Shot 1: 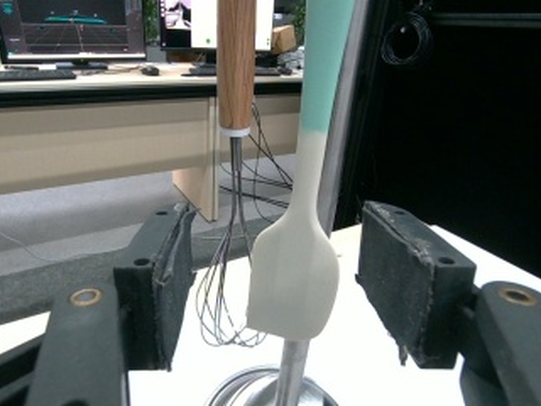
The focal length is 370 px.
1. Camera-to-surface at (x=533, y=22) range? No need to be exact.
about 1.1 m
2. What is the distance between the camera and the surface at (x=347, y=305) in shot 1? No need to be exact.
about 0.5 m
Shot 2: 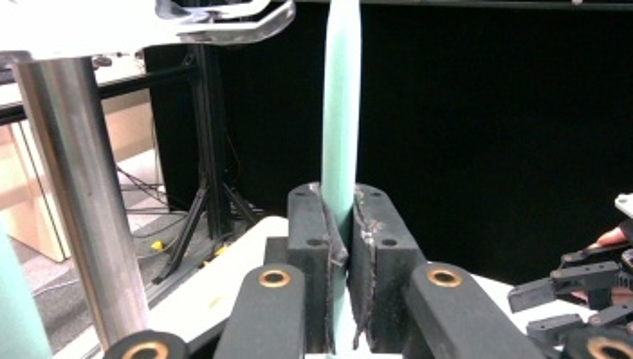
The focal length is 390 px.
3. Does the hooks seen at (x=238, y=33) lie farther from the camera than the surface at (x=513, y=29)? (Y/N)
N
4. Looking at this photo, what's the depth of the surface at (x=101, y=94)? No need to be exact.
about 1.1 m
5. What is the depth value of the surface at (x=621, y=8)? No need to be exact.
about 0.9 m
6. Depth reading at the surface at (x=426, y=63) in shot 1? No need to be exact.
about 1.3 m
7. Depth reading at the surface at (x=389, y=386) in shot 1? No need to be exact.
about 0.4 m
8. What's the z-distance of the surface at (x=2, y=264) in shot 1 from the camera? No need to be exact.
about 1.6 m
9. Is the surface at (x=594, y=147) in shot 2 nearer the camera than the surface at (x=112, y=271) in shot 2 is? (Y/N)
N
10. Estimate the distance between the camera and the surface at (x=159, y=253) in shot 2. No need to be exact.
about 1.8 m
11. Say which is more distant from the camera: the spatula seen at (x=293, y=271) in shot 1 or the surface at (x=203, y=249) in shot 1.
the surface at (x=203, y=249) in shot 1
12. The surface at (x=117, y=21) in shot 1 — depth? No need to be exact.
about 1.8 m
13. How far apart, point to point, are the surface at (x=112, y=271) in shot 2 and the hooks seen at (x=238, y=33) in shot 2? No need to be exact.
about 0.1 m
